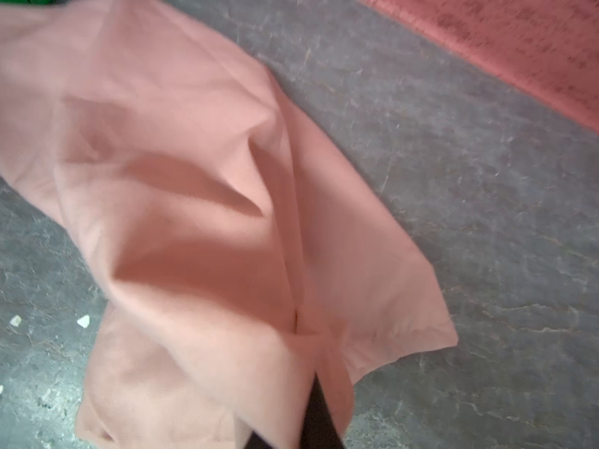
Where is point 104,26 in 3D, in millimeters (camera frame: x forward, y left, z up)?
(211, 173, 164)

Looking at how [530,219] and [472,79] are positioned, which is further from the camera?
[472,79]

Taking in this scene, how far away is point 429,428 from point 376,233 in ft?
0.537

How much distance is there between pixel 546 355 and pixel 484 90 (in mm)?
305

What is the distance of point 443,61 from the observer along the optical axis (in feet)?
1.151

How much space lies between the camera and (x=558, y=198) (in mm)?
324

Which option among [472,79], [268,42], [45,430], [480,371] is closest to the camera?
[45,430]

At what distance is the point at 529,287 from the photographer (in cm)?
28.4

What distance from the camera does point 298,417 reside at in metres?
0.064

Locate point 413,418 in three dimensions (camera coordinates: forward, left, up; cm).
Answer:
(22.8, -9.8, -15.7)

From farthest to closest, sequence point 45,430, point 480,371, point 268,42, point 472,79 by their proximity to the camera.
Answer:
point 472,79
point 268,42
point 480,371
point 45,430

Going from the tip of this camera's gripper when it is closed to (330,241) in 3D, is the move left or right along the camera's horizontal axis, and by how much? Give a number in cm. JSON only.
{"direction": "right", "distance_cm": 3.2}

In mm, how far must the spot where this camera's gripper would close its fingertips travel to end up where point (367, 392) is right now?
170

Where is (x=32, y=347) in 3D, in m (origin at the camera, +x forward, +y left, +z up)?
(0.188, 0.206, -0.089)

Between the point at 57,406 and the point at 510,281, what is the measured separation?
0.422m

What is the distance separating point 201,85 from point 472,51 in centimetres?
38.6

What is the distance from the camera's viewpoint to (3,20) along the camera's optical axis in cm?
19.5

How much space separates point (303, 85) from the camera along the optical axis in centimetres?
29.8

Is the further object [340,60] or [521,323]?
[340,60]

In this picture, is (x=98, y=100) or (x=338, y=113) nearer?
(x=98, y=100)

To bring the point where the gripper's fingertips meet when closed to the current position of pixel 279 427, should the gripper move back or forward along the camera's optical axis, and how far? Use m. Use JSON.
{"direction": "back", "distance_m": 0.034}

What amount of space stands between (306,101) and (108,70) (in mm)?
190

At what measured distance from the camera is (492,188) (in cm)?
30.9

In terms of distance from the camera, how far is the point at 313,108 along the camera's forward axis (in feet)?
0.957

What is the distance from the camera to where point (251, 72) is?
0.229m

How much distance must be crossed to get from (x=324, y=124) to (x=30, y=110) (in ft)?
0.853

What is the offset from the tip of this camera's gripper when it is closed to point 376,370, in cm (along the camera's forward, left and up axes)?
(13.8, -7.3, -7.4)
